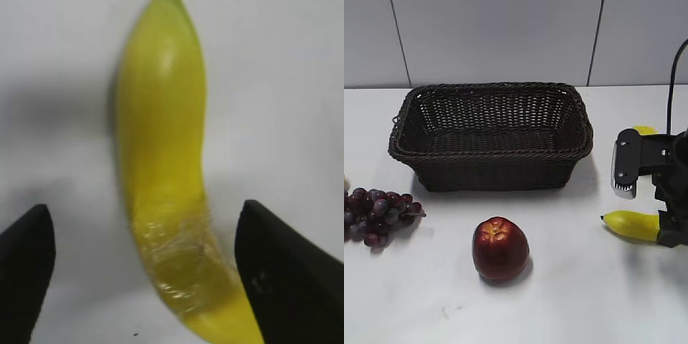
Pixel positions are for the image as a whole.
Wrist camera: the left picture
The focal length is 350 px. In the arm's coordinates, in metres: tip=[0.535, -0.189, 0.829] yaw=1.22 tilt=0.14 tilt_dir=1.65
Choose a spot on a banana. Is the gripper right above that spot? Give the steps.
Banana: at (168, 193)
Going straight down, the gripper lands at: (142, 211)
Offset right in the image ≈ 0.010 m
Offset up in the image ≈ 0.007 m
Image right, in the arm's axes = (cos(yaw), sin(yaw)) = (cos(1.22), sin(1.22)) = (0.344, 0.939)
Image up, in the arm's axes = (-sin(yaw), cos(yaw)) = (-0.939, 0.344)
Move = offset right × image right + offset up × image up = 0.010 × (0.344, 0.939) + 0.007 × (-0.939, 0.344) = (-0.003, 0.012) m
New position = tip + move = (0.535, -0.189) + (-0.003, 0.012) = (0.532, -0.177) m
Distance to move = √((-0.003)² + 0.012²) = 0.012 m
Lined up (within 0.02 m)? 0.012 < 0.02, so yes
